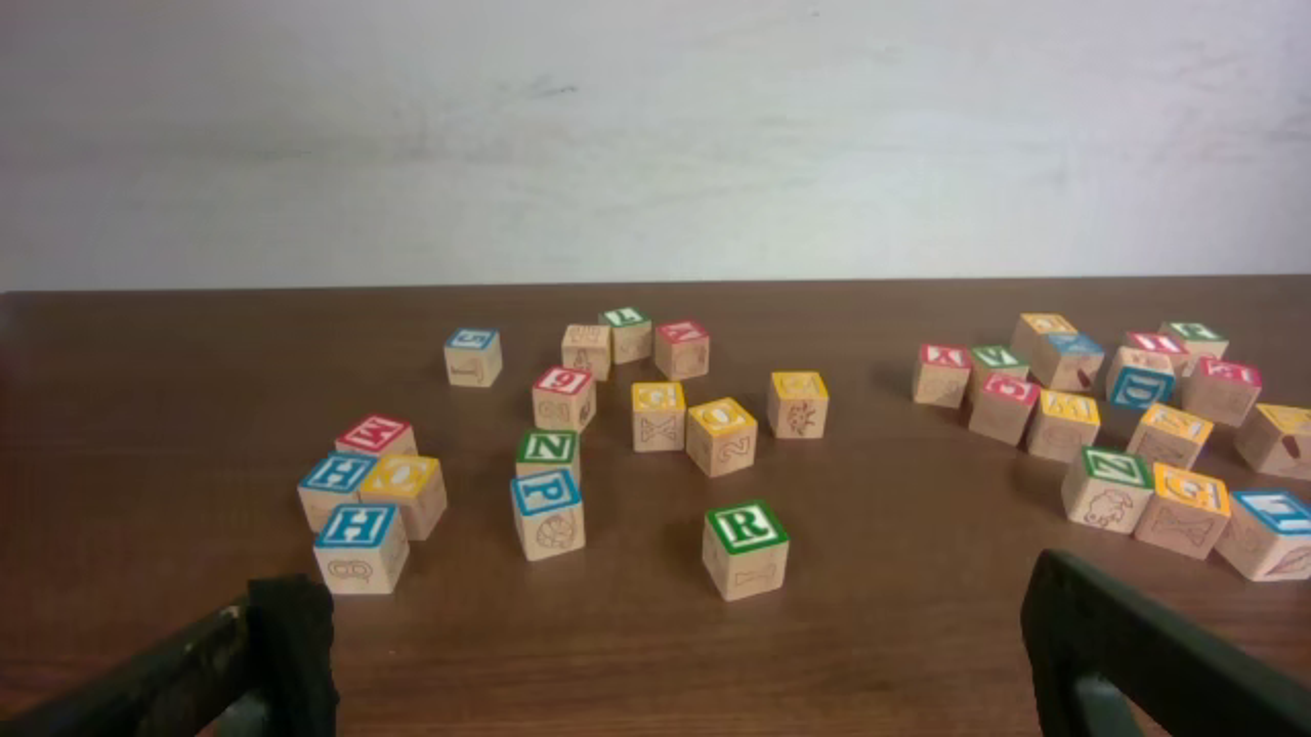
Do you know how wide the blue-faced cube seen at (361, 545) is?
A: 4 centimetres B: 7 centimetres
A
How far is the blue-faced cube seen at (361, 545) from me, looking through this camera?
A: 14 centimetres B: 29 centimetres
B
